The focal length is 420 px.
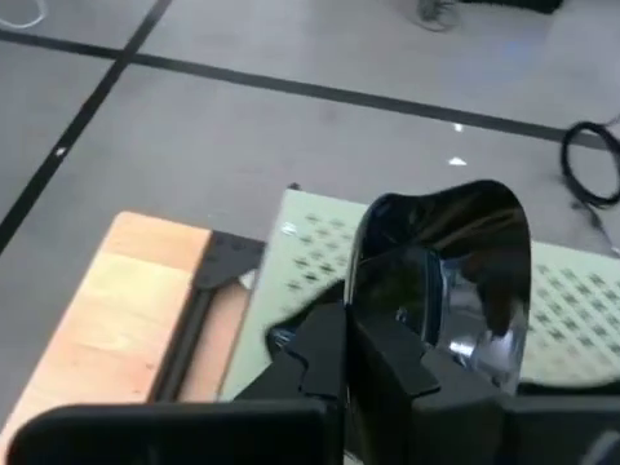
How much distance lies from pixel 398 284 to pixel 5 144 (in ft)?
5.92

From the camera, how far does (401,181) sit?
1460 millimetres

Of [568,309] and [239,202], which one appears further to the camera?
[239,202]

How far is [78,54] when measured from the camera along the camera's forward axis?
173.3cm

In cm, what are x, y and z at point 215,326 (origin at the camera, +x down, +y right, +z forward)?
(8.4, -8.6, 37.4)

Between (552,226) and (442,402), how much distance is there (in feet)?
5.07

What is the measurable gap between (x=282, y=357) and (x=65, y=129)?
1762mm

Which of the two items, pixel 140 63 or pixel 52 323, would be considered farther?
pixel 140 63

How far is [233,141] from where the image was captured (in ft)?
5.00

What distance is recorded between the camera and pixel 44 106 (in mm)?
1579

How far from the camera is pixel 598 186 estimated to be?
1.44m

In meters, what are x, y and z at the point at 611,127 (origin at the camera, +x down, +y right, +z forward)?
(-0.401, 1.148, 1.611)

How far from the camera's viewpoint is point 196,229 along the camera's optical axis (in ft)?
1.41

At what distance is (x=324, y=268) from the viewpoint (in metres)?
0.26

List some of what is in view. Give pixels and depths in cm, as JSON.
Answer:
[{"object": "small glossy black plate", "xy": [441, 296], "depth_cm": 13.3}]

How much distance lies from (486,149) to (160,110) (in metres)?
1.23

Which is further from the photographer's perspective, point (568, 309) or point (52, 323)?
point (52, 323)

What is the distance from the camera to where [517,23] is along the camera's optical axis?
1.91 meters
